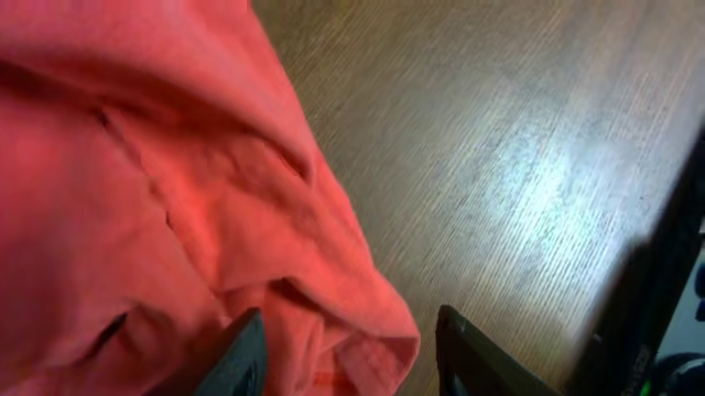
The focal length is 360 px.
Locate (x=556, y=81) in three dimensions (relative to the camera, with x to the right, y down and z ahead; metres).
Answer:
(0.134, -0.077, 0.234)

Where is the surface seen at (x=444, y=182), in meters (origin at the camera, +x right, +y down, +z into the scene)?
(0.055, -0.010, 0.216)

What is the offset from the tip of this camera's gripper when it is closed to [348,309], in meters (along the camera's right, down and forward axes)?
(-0.001, 0.014, 0.058)

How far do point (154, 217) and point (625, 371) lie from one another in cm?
25.0

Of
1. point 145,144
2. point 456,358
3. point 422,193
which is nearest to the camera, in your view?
point 456,358

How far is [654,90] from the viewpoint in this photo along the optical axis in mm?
243

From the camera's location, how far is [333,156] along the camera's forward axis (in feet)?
0.69

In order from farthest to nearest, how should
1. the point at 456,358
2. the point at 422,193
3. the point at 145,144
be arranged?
the point at 422,193, the point at 145,144, the point at 456,358

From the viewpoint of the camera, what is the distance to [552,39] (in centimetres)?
23.8

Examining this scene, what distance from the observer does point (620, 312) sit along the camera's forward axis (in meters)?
0.22

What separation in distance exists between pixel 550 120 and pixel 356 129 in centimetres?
12.7

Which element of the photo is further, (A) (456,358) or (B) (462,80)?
(B) (462,80)

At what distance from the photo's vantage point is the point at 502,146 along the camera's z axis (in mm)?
224

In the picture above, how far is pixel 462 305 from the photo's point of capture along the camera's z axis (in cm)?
20.7

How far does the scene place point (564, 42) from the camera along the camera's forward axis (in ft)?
0.79

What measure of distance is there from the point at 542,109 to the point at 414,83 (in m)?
0.09

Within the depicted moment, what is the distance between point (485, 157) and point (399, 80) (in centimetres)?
7.1

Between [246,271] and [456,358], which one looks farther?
[246,271]

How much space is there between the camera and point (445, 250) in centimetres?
21.0

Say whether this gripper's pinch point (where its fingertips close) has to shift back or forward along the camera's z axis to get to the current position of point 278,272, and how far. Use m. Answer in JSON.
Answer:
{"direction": "forward", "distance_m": 0.046}

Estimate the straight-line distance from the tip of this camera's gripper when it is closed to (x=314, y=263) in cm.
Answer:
5.5

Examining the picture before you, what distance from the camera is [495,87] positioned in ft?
0.75

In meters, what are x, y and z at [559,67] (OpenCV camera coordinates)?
(0.137, -0.088, 0.236)

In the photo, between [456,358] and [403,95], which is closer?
[456,358]

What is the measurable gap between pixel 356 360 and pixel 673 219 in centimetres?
22.4

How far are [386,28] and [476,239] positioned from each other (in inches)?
5.62

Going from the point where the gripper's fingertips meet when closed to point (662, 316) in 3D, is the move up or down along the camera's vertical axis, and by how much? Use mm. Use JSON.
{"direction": "down", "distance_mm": 33}
